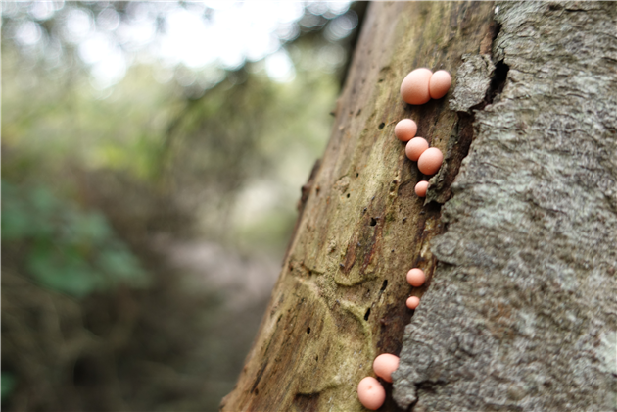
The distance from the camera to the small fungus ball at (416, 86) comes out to 13.0 cm.
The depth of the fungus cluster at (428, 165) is 12.2 cm.
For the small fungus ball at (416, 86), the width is 1.0 cm.
